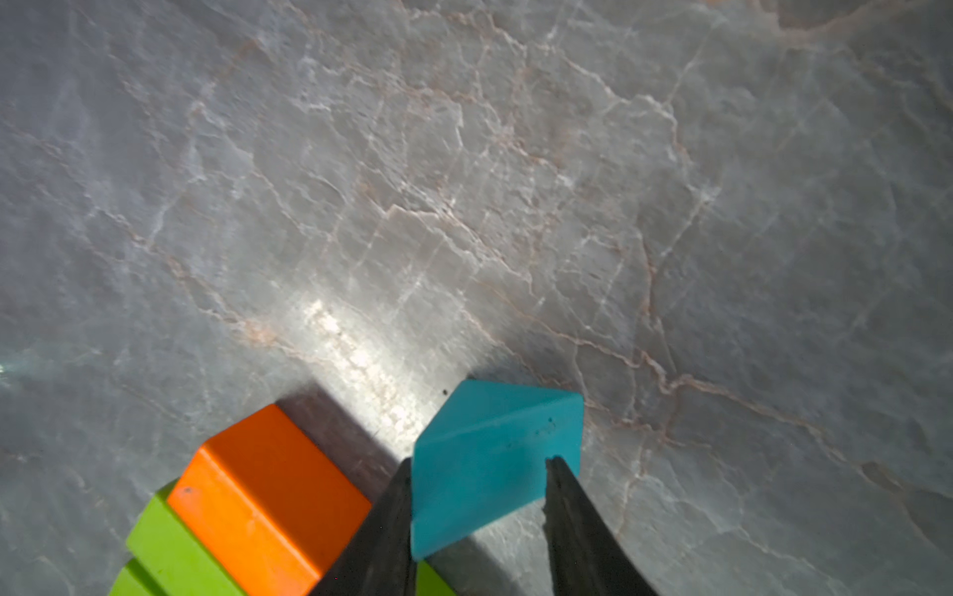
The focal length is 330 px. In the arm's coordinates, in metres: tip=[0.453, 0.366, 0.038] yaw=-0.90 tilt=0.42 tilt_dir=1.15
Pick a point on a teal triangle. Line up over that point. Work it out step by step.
Teal triangle: at (495, 428)
Spot straight below the gripper: (480, 480)
Gap right in the image ≈ 0.004 m
Gap up in the image ≈ 0.017 m
Image right, in the arm's axes = (cos(yaw), sin(yaw)) = (cos(-0.90), sin(-0.90)) = (0.622, -0.783)
Image up, in the arm's axes = (-sin(yaw), cos(yaw)) = (0.783, 0.622)
Move = gap right × image right + gap up × image up = 0.004 × (0.622, -0.783) + 0.017 × (0.783, 0.622) = (0.016, 0.007) m
Target = tip + move = (0.453, 0.366) + (0.016, 0.007) = (0.469, 0.373) m
Length of the move = √(0.016² + 0.007²) = 0.017 m
Lined up to begin with (within 0.02 m)? 0.017 < 0.02, so yes
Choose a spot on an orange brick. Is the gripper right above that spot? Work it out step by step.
Orange brick: at (263, 490)
Spot straight below the gripper: (480, 480)
Gap right in the image ≈ -0.073 m
Gap up in the image ≈ -0.013 m
Image right, in the arm's axes = (cos(yaw), sin(yaw)) = (cos(-0.90), sin(-0.90)) = (0.622, -0.783)
Image up, in the arm's axes = (-sin(yaw), cos(yaw)) = (0.783, 0.622)
Move = gap right × image right + gap up × image up = -0.073 × (0.622, -0.783) + (-0.013) × (0.783, 0.622) = (-0.056, 0.049) m
Target = tip + move = (0.453, 0.366) + (-0.056, 0.049) = (0.397, 0.415) m
Length of the move = √((-0.056)² + 0.049²) = 0.074 m
Lined up (within 0.02 m)? 0.074 ≥ 0.02, so no
